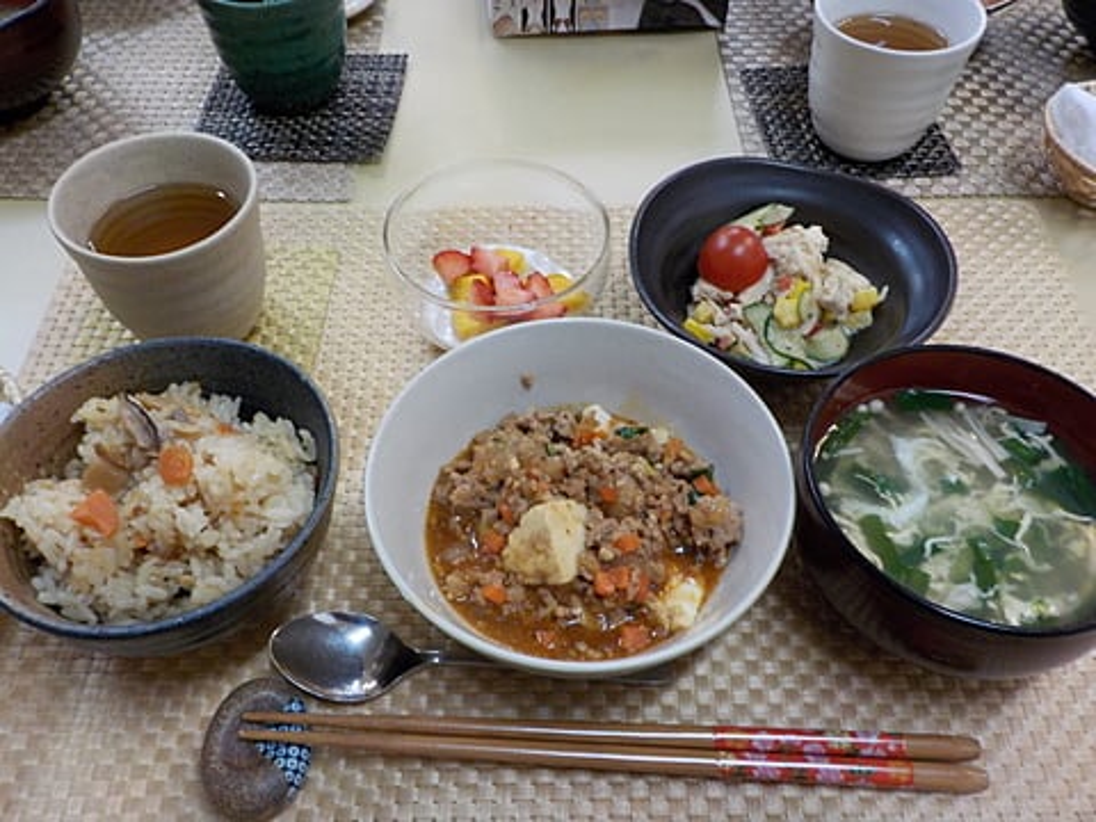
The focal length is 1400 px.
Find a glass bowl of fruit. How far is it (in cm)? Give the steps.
Pixel: (496, 247)
Endpoints: (387, 259), (608, 236)
Span in the image = sqrt((608 - 387)**2 + (259 - 236)**2) = 222 px
Actual span ~ 9.2 cm
Depth = focal length * actual span / span in the image = 1400 * 9.2 / 222 = 58.0 cm
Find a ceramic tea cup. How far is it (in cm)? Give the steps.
Pixel: (165, 234)
Endpoints: (83, 156), (256, 318)
Span in the image = sqrt((256 - 83)**2 + (318 - 156)**2) = 237 px
Actual span ~ 8.8 cm
Depth = focal length * actual span / span in the image = 1400 * 8.8 / 237 = 52.0 cm
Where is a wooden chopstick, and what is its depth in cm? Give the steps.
Pixel: (645, 747)
Endpoints: (247, 727), (987, 782)
Span in the image = sqrt((987 - 247)**2 + (782 - 727)**2) = 742 px
Actual span ~ 22.5 cm
Depth = focal length * actual span / span in the image = 1400 * 22.5 / 742 = 42.5 cm
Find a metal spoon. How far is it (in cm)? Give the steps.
Pixel: (368, 658)
Endpoints: (268, 649), (670, 677)
Span in the image = sqrt((670 - 268)**2 + (677 - 649)**2) = 403 px
Actual span ~ 12.7 cm
Depth = focal length * actual span / span in the image = 1400 * 12.7 / 403 = 44.1 cm
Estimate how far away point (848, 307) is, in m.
0.53
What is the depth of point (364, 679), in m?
0.44
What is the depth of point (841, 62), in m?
0.58
